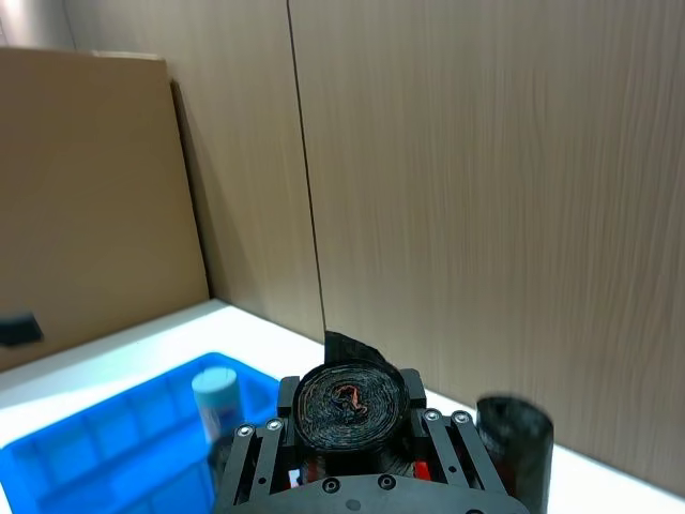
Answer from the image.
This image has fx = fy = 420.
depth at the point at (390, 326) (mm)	590
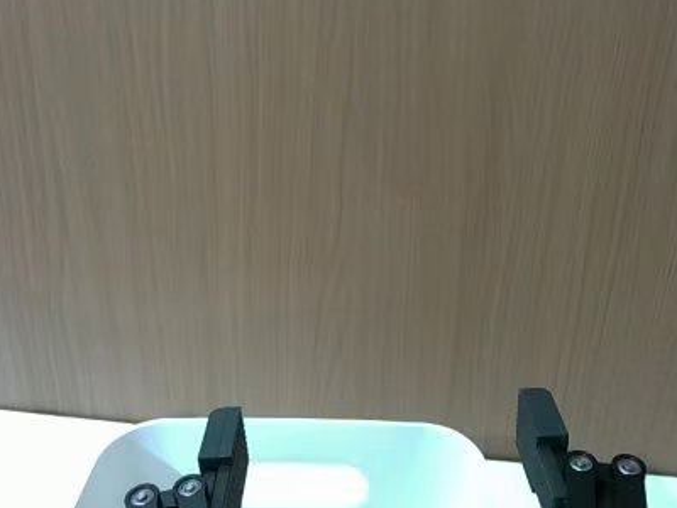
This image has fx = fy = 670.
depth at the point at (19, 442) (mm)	515
